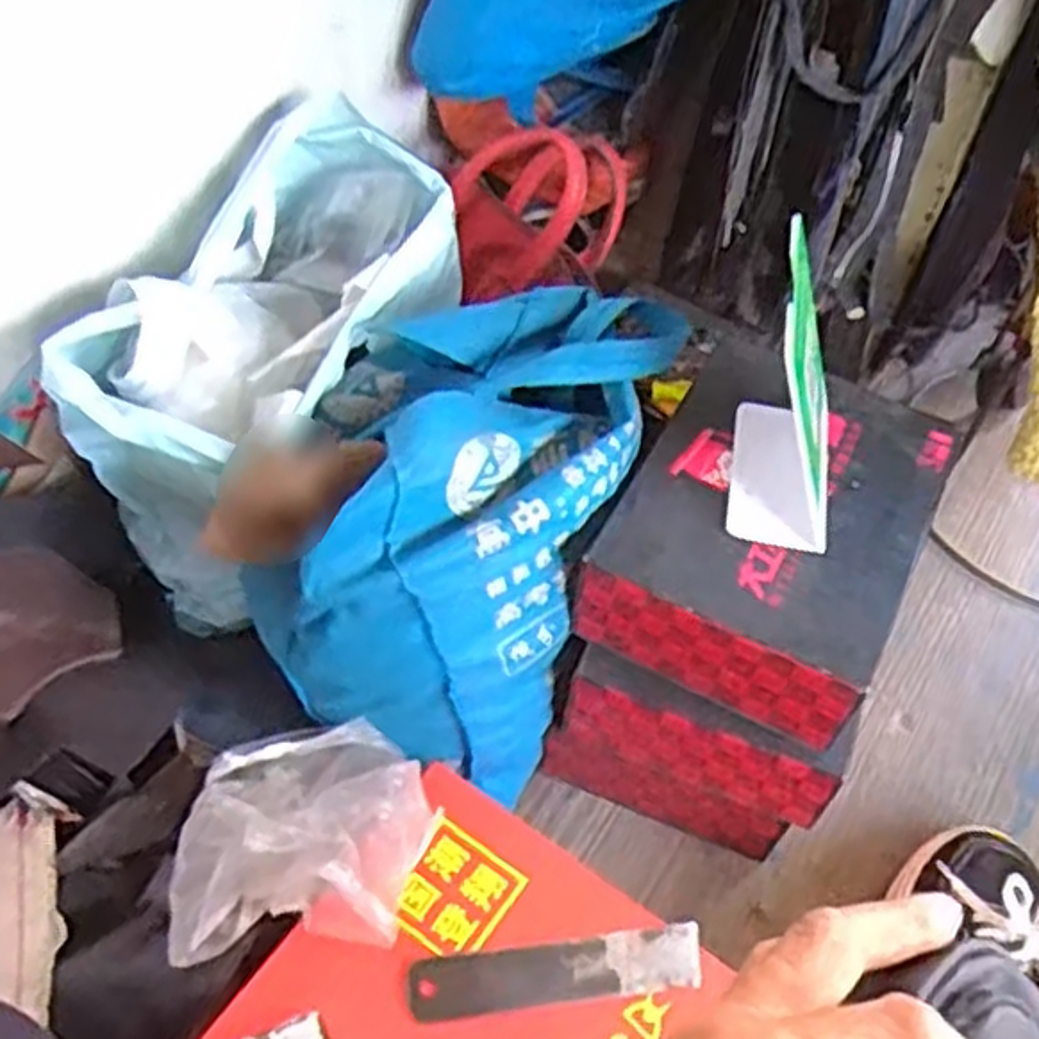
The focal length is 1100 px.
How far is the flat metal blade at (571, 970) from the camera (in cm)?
57.1
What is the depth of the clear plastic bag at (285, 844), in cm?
57.8
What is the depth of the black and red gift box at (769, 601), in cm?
65.5
